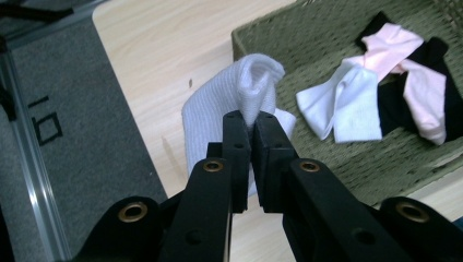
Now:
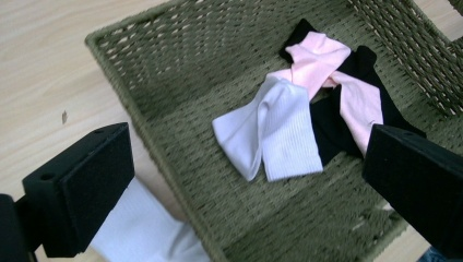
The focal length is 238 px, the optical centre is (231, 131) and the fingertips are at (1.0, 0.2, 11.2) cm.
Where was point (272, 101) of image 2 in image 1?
[348, 81]
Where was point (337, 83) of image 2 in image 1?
[405, 70]
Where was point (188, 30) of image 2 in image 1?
[290, 24]
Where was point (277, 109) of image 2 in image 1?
[351, 88]
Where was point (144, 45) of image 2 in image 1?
[260, 35]
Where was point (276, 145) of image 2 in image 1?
[345, 116]
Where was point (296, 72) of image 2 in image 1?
[368, 59]
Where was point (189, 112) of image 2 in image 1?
[278, 86]
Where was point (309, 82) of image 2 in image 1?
[379, 68]
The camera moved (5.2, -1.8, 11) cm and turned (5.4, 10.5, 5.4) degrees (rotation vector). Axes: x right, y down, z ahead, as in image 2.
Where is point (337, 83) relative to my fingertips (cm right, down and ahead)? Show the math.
Same point in image 1: (405, 70)
Lens distortion: small
Without the rotation = (405, 70) rotated by (-5.4, -10.5, -5.4) degrees = (338, 86)
Shift in y = 86 − 83 = 3 px, too small to triangulate
Depth ≈ 30.7 cm
Right of the camera = (x − centre x) × depth ÷ focal length = (337 − 231) × 30.7 ÷ 238 = 13.7 cm
Down from the camera = (y − centre y) × depth ÷ focal length = (83 − 131) × 30.7 ÷ 238 = -6.2 cm
From the fingertips = (right, down, depth) − fingertips = (13.7, -6.2, 30.7) − (1.0, 0.2, 11.2) = (12.7, -6.4, 19.5) cm
If I closed now, would that point be between the fingertips? no
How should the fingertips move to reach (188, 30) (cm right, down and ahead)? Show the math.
Same point in image 1: (290, 24)
Lens distortion: small
Without the rotation = (290, 24) rotated by (-5.4, -10.5, -5.4) degrees = (235, 49)
Shift in x = 235 − 188 = 47 px
Pixels from centre = 235 − 231 = 4 px
Depth = (focal length × move right − pixels from centre × move ahead) ÷ shift = (238 × 5.2 − 4 × 11) ÷ 47 = (1237.6 − 44) ÷ 47 = 1193.6 ÷ 47 = 25.4 cm
Right of the camera = (x − centre x) × depth ÷ focal length = (188 − 231) × 25.4 ÷ 238 = -4.6 cm
Down from the camera = (y − centre y) × depth ÷ focal length = (30 − 131) × 25.4 ÷ 238 = -10.8 cm
From the fingertips = (right, down, depth) − fingertips = (-4.6, -10.8, 25.4) − (1.0, 0.2, 11.2) = (-5.6, -11.0, 14.2) cm
If I closed now, would that point be between the fingertips? no
